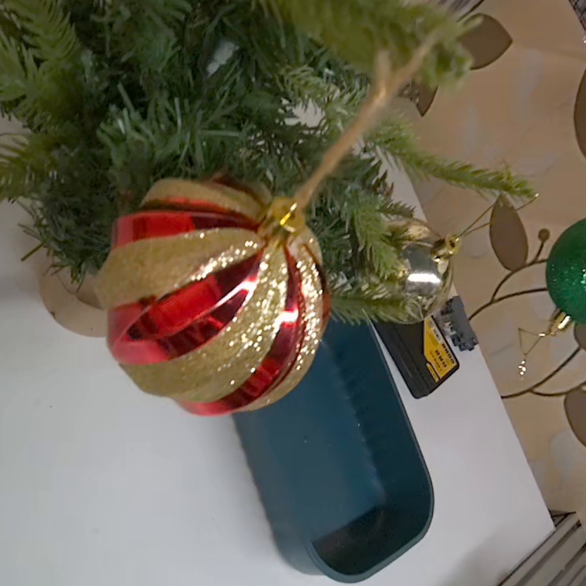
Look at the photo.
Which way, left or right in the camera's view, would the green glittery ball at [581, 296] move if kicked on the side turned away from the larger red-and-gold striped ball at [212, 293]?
left

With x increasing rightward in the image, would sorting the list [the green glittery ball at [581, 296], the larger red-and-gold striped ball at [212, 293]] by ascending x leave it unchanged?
no

